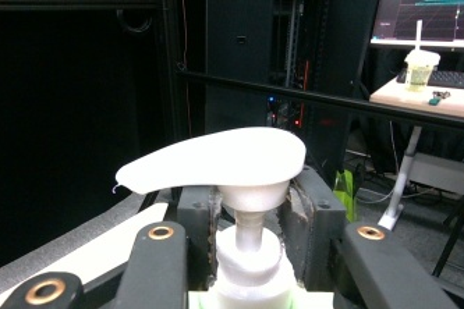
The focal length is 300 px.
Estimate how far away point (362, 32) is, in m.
1.27
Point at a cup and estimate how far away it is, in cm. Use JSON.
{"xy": [422, 59], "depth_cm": 102.2}
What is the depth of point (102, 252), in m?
0.55
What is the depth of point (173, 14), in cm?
124.3
